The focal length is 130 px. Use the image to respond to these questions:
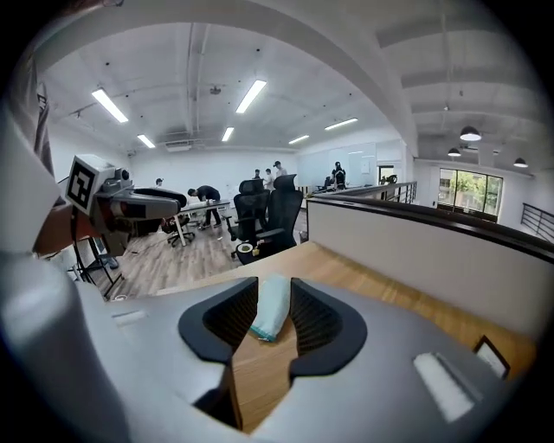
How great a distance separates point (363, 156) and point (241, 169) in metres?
5.246

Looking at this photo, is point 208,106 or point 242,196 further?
point 208,106

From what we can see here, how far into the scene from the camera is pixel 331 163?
5154 mm

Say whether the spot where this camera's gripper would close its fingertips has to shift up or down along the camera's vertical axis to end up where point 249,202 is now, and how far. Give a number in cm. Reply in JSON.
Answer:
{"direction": "up", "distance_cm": 23.6}

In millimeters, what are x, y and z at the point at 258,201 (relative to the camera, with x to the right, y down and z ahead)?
(-238, -214, 1704)

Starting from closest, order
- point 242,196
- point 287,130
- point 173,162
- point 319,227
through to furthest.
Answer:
1. point 319,227
2. point 242,196
3. point 173,162
4. point 287,130

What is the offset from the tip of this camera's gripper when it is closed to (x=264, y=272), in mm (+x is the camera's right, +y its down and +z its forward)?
(-45, 184, 431)

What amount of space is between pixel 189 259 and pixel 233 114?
475.9 cm

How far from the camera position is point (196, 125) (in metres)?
3.583

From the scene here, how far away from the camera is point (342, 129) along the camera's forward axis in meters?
4.494

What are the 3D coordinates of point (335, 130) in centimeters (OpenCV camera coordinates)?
(260.6, -385.5, 486.5)

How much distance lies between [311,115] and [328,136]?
1241 mm

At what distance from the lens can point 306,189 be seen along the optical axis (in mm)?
6220

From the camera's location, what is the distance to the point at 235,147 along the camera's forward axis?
5276 millimetres

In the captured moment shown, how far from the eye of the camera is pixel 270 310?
31.1cm

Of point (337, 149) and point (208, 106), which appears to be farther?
point (337, 149)

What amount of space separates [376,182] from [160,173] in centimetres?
845.1

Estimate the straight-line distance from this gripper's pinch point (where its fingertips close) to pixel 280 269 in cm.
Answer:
47.3

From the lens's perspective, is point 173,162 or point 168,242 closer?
point 168,242

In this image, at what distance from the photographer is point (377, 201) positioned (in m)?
0.483

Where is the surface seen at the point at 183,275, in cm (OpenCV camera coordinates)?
(-142.1, 88.9, 164.6)

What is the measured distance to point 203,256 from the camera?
2.153 metres

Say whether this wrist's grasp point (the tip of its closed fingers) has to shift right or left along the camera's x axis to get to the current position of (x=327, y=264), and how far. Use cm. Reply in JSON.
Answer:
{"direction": "right", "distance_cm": 23.6}

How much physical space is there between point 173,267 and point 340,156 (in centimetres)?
631.0

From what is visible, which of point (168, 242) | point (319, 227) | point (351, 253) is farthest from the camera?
point (168, 242)

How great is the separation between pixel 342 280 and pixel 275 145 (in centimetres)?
709.3

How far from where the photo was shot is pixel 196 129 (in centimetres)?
395.6
